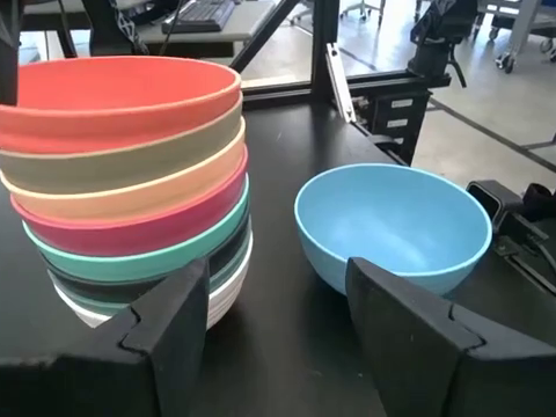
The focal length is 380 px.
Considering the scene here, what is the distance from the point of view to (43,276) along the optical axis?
349 mm

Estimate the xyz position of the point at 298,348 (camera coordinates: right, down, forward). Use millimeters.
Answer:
(15, 109, 293)

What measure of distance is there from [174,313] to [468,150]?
99.86 inches

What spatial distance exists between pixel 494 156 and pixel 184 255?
7.951ft

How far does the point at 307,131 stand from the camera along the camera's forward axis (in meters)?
0.614

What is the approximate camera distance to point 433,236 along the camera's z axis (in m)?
0.344

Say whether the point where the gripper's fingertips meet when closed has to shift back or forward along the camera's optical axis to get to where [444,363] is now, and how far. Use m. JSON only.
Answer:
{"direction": "back", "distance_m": 0.044}

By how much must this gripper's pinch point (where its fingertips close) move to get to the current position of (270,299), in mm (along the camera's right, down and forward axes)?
(-8, 61, 223)

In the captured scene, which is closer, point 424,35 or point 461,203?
point 461,203

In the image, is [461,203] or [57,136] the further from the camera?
[461,203]

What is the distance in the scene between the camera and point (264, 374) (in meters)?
0.274

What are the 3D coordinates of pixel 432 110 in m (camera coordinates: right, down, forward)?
(1.103, -0.703, 2.795)

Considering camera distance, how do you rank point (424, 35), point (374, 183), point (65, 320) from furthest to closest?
1. point (424, 35)
2. point (374, 183)
3. point (65, 320)

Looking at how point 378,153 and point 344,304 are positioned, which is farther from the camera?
point 378,153

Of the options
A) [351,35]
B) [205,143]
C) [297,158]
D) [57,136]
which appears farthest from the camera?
[351,35]

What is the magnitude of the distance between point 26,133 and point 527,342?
181 mm

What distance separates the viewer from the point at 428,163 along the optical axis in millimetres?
2169

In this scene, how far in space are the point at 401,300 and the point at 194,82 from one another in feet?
0.727

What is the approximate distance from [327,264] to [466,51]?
4.520 metres

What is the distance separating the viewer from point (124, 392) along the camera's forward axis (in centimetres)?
4.8

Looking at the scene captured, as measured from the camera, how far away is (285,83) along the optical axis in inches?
30.03

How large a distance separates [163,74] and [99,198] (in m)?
0.133

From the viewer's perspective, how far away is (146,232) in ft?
0.598

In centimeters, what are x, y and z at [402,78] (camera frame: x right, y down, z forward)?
(25.1, -26.5, 78.7)

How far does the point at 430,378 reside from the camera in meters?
0.070

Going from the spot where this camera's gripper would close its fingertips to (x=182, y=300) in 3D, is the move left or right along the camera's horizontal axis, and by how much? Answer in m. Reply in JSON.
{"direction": "left", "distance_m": 0.020}

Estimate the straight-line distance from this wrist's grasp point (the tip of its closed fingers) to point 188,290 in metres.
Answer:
0.036
